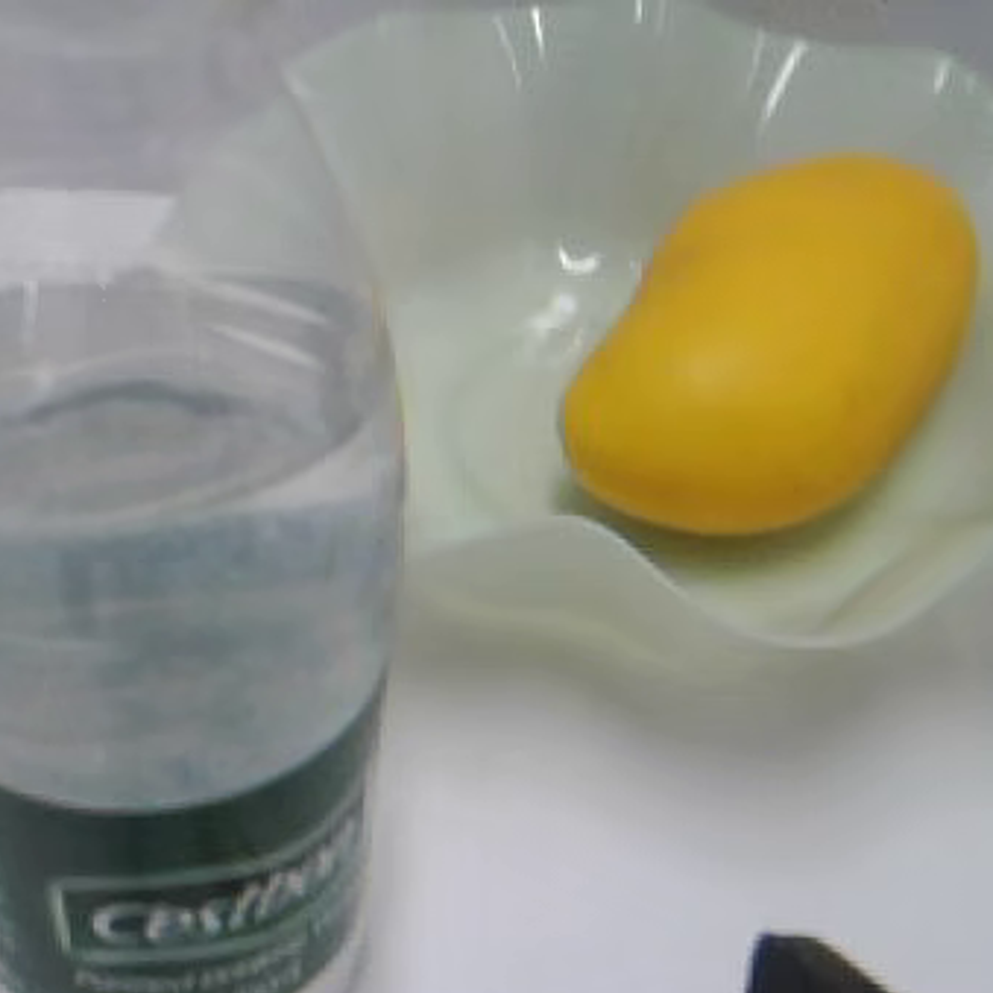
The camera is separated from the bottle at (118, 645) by 13.7 cm.
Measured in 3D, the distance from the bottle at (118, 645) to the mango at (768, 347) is 17.2 cm.
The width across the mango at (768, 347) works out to 6.2 cm.
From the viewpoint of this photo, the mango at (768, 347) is 26.5 cm away.
